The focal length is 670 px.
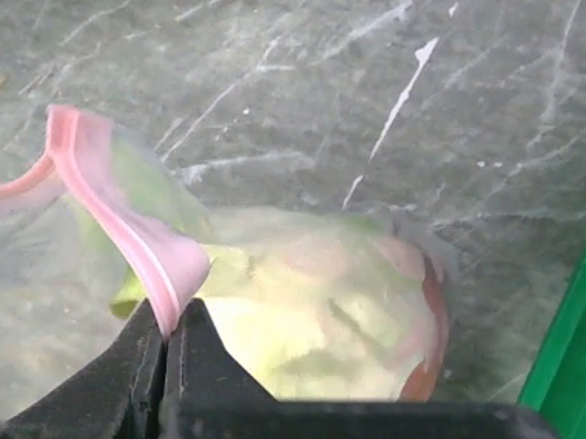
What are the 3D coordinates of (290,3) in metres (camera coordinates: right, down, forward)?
(-0.004, -0.168, 0.526)

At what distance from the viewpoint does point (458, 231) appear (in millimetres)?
477

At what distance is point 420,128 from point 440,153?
0.075 feet

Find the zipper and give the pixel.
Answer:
[122,225]

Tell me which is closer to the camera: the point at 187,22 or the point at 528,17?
the point at 528,17

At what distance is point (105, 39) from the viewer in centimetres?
54.8

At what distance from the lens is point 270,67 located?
520mm

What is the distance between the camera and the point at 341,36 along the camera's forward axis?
1.689 ft

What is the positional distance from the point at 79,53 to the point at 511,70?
33.8cm

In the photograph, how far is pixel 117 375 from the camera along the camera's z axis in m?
0.09

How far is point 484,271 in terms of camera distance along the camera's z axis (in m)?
0.47

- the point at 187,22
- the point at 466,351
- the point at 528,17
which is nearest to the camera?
the point at 466,351

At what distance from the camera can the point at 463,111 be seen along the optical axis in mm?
491

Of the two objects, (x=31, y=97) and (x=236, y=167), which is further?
(x=31, y=97)

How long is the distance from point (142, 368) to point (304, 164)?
0.41m

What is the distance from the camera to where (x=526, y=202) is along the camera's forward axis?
47.4cm

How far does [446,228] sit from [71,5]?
0.36 meters

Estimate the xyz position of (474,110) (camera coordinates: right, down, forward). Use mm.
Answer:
(124, -77, 491)
